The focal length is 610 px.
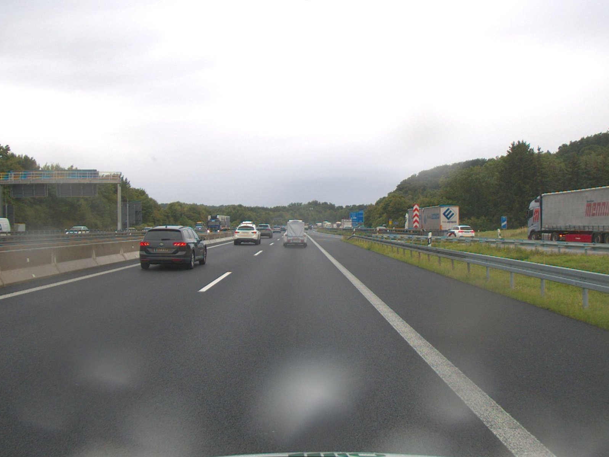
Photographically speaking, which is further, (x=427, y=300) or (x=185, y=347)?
(x=427, y=300)

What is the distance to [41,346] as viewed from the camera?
25.5 feet

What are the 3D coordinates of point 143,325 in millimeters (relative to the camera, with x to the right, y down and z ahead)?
(-2476, 1425, 9478)

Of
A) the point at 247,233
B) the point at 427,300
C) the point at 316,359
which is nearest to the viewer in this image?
the point at 316,359

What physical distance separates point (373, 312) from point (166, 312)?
3.69m

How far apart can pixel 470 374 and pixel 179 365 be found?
10.4ft

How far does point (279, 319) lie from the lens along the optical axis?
10.2 metres

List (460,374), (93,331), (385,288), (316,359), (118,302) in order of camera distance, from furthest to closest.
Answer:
1. (385,288)
2. (118,302)
3. (93,331)
4. (316,359)
5. (460,374)

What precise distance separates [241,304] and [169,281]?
5608mm

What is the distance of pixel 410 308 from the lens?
11.7m

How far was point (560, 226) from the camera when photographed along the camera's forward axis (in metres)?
48.5

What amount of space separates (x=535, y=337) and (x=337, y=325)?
9.61 ft

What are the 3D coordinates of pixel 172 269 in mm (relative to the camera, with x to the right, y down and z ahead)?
(-4606, 1354, 21514)

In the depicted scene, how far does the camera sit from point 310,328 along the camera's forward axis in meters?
9.22

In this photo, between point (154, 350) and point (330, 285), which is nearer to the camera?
point (154, 350)

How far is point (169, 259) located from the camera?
1991 centimetres

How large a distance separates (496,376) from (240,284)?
1034 centimetres

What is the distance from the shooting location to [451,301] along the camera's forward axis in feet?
42.2

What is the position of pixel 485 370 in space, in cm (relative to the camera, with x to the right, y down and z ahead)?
(196, 147, 666)

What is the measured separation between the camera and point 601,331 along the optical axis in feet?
30.7

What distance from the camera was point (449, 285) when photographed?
53.6 feet

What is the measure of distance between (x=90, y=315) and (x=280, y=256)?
67.8ft

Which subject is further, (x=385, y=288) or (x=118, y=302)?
(x=385, y=288)
